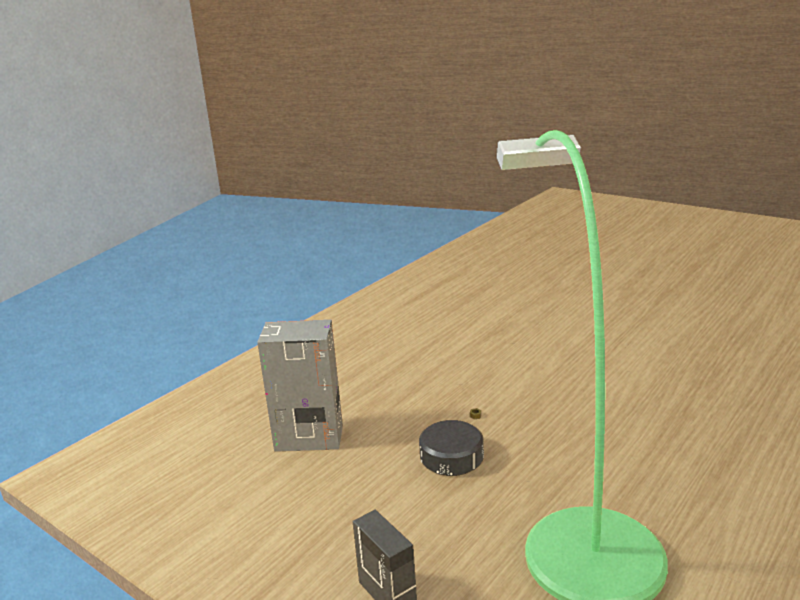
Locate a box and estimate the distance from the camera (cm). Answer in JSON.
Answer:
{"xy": [301, 385], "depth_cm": 99.3}

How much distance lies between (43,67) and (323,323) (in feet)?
9.937

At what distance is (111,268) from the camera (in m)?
3.629

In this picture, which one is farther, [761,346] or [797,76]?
[797,76]

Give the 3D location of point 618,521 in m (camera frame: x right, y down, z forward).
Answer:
(0.247, 0.250, 0.847)

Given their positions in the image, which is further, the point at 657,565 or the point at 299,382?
the point at 299,382

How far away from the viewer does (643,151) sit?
144.12 inches

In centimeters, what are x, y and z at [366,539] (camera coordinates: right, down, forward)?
(-3.4, 24.2, 75.7)

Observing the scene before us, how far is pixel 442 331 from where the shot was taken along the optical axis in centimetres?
134.4

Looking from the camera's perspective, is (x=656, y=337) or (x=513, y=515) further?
(x=656, y=337)

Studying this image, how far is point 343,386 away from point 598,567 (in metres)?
0.521

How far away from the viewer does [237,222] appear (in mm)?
4179

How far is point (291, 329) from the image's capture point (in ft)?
3.265

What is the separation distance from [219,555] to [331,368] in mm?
269

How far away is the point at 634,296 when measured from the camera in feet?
4.696

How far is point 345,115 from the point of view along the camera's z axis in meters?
4.185

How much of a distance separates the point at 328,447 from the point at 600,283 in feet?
1.583

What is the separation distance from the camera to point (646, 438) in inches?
40.03
